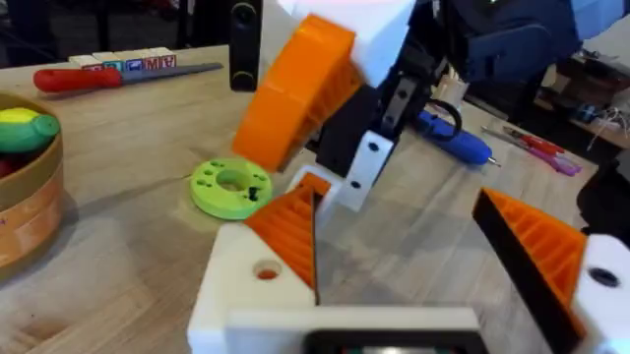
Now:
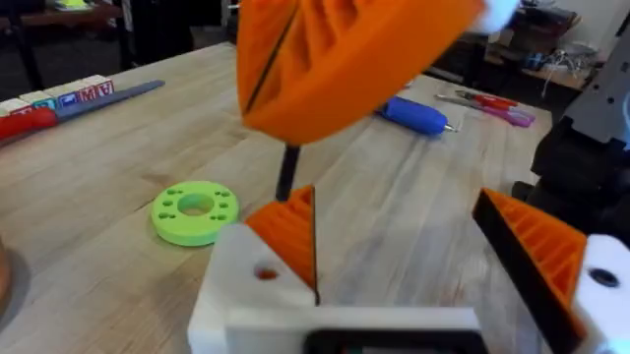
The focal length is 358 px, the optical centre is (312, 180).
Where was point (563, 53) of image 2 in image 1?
[617, 111]
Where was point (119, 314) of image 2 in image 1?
[152, 271]
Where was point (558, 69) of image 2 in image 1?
[609, 125]
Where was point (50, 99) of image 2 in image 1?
[119, 62]
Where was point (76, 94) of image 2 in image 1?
[142, 62]
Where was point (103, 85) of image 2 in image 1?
[168, 57]
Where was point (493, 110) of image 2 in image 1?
[539, 153]
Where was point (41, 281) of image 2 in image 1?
[87, 225]
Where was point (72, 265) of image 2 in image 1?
[116, 216]
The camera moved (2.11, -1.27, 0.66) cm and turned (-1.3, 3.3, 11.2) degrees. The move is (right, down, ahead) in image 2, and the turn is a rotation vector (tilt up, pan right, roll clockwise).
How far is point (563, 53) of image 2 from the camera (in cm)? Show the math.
Match in image 1: (617, 111)
Lens distortion: small
With the camera's turn undone = (617, 111) rotated by (1.3, -3.3, -11.2) degrees = (566, 52)
Shift in x = 566 - 563 = 3 px, too small to triangulate
Depth: about 207.4 cm
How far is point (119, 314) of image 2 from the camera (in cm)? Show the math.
Match in image 1: (152, 271)
Lens distortion: small
With the camera's turn undone = (152, 271) rotated by (1.3, -3.3, -11.2) degrees = (148, 297)
Shift in x = 148 - 119 = 29 px
Pixels from centre = 148 - 312 = -164 px
Depth = (focal length * move right - pixels from centre * move ahead) / shift = (358 * 2.11 - (-164) * 0.66) / 29 = (755.38 - (-108.24)) / 29 = 863.62 / 29 = 29.8 cm
